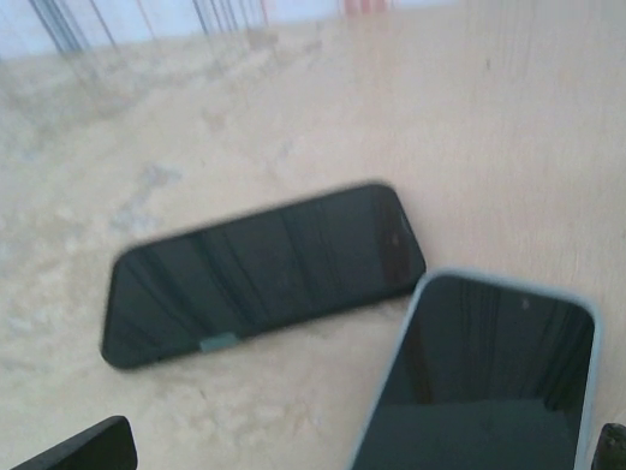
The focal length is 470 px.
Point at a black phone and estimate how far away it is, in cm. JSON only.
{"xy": [261, 271], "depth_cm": 22.4}
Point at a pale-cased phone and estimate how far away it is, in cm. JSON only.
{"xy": [483, 421], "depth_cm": 16.7}
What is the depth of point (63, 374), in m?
0.213
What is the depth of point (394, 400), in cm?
17.6
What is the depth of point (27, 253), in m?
0.267
